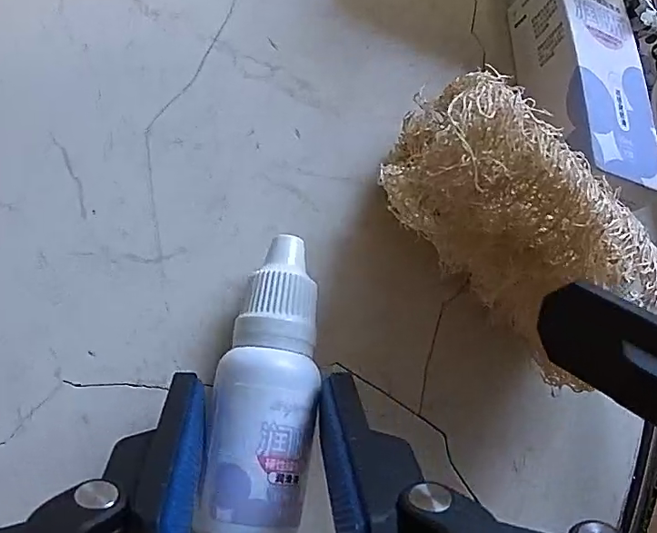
> Tell which is farther away: the spot at pixel <206, 354> or the small white dropper bottle at <263, 416>.
[A] the small white dropper bottle at <263, 416>
[B] the spot at pixel <206, 354>
B
> How far does the spot at pixel <563, 6> lie from the point of view of this shot?
[A] 16.1 centimeters
[B] 25.4 centimeters
A
> Compute the depth of the spot at pixel <499, 340> in camera coordinates.
[A] 16.4 centimeters
[B] 27.2 centimeters
A
> How far is the spot at pixel <313, 508> from where the picture was taken?
[A] 13.6 centimeters
[B] 8.2 centimeters
[C] 22.7 centimeters
A
> Does the spot at pixel <161, 93> fall at a range of less than 24 centimeters from the camera?
[A] Yes
[B] No
A
> What's the depth of the spot at pixel <259, 497> in this frame?
[A] 23.4 centimeters
[B] 113.1 centimeters
[C] 51.5 centimeters
[D] 10.6 centimeters
D
